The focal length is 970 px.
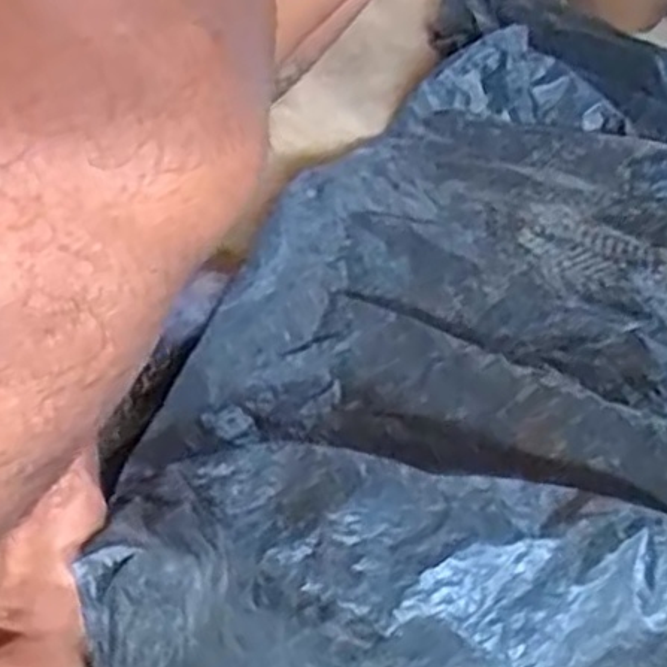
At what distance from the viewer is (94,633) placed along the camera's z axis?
364 mm

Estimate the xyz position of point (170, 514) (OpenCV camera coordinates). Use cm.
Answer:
(-8.0, 9.0, 48.6)

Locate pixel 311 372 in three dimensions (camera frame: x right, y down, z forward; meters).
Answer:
(-0.015, 0.029, 0.707)

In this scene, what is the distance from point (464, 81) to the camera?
1.093 m

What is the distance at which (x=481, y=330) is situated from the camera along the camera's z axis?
30.78 inches

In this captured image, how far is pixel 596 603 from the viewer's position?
0.523 metres

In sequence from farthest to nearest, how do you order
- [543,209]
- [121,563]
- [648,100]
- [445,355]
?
[648,100] → [543,209] → [445,355] → [121,563]

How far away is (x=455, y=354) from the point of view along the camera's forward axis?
71.0cm

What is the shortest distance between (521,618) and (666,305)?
401 mm

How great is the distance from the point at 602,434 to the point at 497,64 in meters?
0.607

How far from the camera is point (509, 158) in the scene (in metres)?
1.035

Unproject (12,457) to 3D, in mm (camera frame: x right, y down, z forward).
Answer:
(-66, 26, 207)

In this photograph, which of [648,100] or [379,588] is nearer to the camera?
[379,588]

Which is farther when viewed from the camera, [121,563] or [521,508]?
[521,508]

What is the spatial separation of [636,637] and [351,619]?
0.538 ft

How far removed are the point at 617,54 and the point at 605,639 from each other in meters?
0.816

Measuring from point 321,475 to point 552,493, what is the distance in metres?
0.136

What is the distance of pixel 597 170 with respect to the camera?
993mm

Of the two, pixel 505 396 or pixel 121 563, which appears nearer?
pixel 121 563

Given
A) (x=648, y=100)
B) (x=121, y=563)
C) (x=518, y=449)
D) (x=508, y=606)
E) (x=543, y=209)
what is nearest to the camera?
(x=121, y=563)

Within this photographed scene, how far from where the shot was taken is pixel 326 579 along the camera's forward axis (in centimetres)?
53.2

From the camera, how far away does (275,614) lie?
517 millimetres

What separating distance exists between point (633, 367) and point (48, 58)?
0.660 meters
